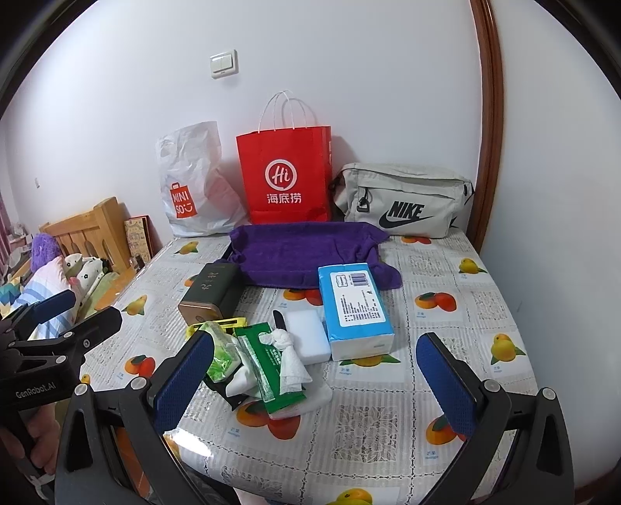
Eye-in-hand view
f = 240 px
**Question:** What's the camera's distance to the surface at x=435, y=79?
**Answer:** 46.8 centimeters

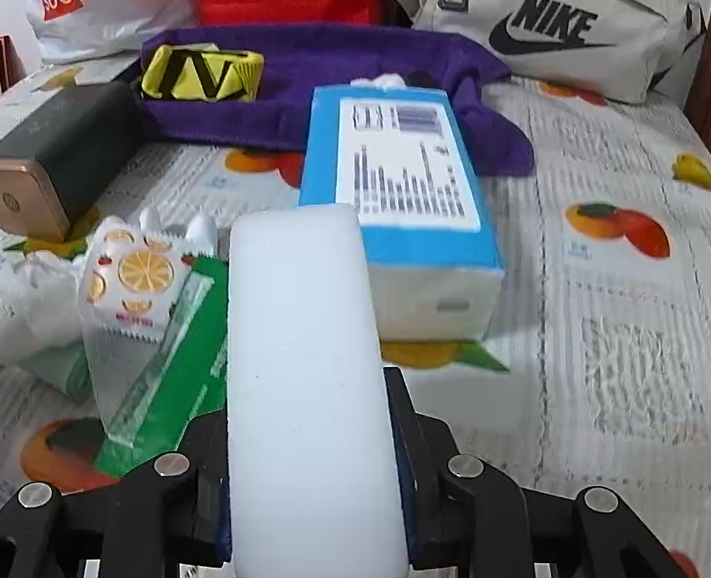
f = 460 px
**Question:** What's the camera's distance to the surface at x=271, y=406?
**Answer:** 8.5 centimeters

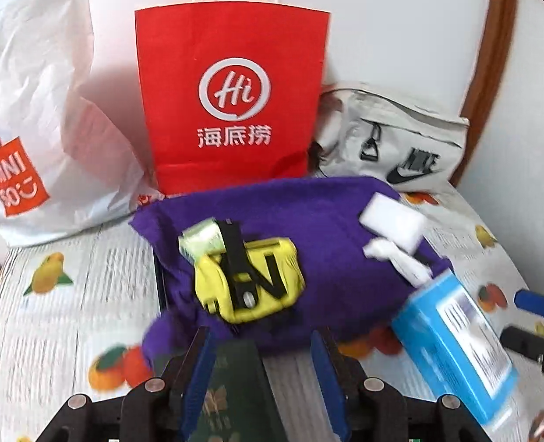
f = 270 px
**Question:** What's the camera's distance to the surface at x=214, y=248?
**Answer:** 27.4 centimeters

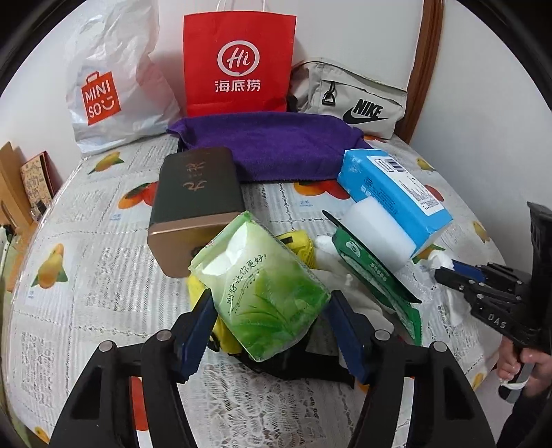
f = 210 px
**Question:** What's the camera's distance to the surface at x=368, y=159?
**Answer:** 24.4 centimeters

